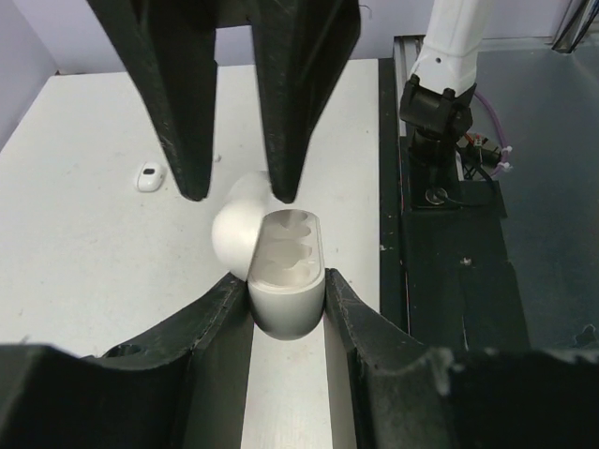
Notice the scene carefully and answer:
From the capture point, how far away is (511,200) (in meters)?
0.564

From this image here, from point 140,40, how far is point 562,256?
552 mm

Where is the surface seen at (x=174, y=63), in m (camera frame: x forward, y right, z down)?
(0.137, -0.042, -0.054)

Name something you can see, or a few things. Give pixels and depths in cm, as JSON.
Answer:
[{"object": "sockets", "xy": [287, 246], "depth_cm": 12.7}, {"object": "lid", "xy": [237, 230], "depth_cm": 12.2}]

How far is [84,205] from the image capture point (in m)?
0.659

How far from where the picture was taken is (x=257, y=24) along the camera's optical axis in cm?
11.6

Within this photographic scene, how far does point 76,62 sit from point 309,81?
0.962m

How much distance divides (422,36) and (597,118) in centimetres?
34.2

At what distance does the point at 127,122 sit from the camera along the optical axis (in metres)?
0.763

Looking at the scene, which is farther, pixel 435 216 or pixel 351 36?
pixel 435 216

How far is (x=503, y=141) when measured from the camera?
0.619 metres

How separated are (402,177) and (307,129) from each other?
48.4 centimetres

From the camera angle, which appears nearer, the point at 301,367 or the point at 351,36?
the point at 351,36

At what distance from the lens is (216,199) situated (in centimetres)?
63.2

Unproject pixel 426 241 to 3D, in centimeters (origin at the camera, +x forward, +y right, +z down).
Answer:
(54.3, 17.1, 2.3)

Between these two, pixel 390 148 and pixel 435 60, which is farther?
pixel 390 148

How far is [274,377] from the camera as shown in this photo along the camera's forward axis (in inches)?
18.59

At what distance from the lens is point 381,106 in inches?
27.44
